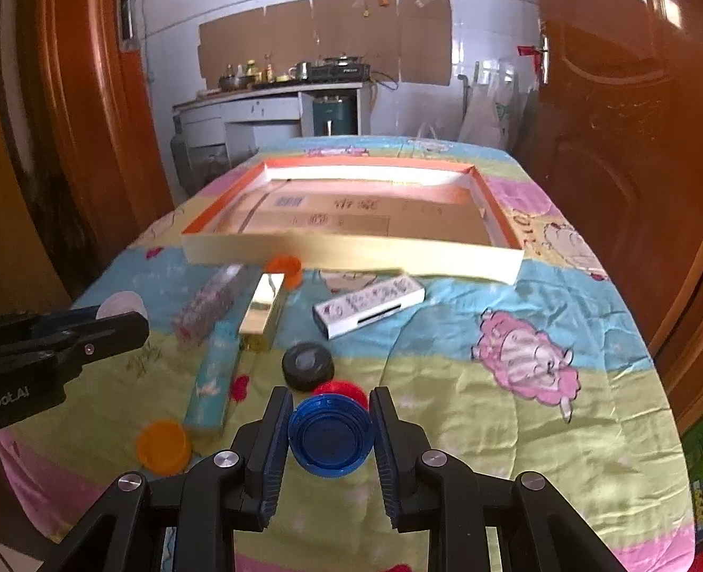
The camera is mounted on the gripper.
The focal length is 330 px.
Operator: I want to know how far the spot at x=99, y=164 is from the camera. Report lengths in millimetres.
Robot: 274 millimetres.
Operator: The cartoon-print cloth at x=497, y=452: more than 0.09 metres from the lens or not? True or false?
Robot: True.
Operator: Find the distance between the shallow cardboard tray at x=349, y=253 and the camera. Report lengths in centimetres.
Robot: 25.8 centimetres.
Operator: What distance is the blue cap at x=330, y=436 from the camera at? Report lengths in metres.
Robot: 0.111 metres.
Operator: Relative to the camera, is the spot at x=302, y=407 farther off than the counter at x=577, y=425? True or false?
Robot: False.
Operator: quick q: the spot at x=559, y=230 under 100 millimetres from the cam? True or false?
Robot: False.
